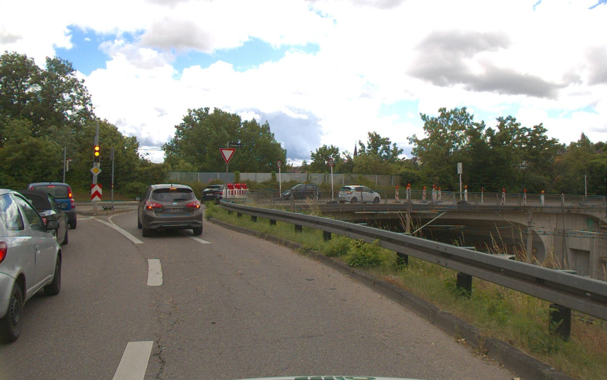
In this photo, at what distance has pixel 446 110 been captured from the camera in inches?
2452

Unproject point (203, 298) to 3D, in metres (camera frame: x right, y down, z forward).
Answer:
(-1.49, 1.50, 7.21)

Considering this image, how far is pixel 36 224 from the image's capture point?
654 centimetres

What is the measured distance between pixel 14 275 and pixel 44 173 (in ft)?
145

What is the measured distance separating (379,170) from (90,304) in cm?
5357

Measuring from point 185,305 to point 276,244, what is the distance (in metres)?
6.83

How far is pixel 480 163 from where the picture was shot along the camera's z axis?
60709 millimetres

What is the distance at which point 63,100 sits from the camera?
177 ft

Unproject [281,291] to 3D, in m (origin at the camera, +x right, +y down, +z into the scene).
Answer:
(-0.40, 1.48, 7.60)

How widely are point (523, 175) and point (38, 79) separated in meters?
56.1

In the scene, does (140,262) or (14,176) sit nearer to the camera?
(140,262)

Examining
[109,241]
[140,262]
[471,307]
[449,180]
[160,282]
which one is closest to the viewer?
[471,307]

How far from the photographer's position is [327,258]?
10.4 m

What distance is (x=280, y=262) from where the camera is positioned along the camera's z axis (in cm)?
1055

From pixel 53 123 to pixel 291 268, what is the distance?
49081 mm

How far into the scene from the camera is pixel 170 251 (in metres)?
12.2

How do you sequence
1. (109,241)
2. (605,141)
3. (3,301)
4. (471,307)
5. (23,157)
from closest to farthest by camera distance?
(3,301) < (471,307) < (109,241) < (23,157) < (605,141)

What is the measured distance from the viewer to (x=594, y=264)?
41.1 m

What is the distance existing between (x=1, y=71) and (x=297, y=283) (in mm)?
52780

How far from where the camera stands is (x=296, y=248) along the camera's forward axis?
1241cm

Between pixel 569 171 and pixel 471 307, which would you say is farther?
pixel 569 171

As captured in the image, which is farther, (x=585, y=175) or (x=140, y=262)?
(x=585, y=175)

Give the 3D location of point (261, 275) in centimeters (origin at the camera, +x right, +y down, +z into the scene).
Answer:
(-82, 149, 898)
